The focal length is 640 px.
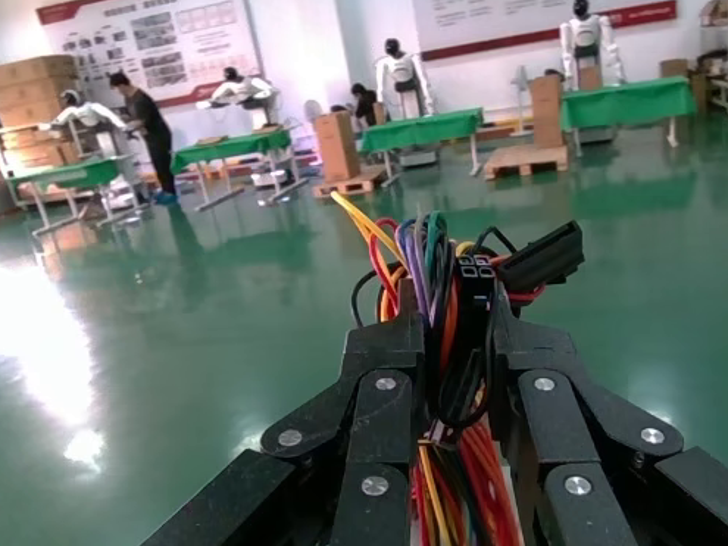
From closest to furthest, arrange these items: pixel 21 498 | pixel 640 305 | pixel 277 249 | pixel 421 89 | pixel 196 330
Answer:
1. pixel 21 498
2. pixel 640 305
3. pixel 196 330
4. pixel 277 249
5. pixel 421 89

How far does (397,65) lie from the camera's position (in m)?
9.058

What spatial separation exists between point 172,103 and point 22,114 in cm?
209.1

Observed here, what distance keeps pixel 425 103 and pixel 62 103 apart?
17.131 ft

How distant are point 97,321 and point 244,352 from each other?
4.907ft

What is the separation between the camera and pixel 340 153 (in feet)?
25.728

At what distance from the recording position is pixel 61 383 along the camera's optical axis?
11.656ft

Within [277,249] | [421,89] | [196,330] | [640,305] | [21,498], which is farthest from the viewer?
[421,89]

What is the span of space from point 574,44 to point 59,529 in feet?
26.618

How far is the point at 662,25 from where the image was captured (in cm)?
880.1

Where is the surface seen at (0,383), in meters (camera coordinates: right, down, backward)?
(-2.029, 0.622, -3.710)

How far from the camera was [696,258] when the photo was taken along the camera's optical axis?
3737 millimetres

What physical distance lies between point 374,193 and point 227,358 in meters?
4.304

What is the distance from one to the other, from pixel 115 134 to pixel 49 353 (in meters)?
6.097

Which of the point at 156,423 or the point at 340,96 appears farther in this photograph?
the point at 340,96

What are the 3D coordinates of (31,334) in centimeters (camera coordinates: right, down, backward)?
(-222.1, 41.9, -444.3)

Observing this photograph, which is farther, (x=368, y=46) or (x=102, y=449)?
(x=368, y=46)

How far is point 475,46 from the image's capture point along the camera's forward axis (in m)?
9.395

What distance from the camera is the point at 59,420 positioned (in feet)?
10.178

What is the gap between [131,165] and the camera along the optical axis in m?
9.292

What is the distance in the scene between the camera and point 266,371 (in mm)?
3225

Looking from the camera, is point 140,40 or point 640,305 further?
point 140,40

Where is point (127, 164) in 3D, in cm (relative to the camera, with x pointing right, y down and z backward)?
(-323.7, -149.0, -912.3)
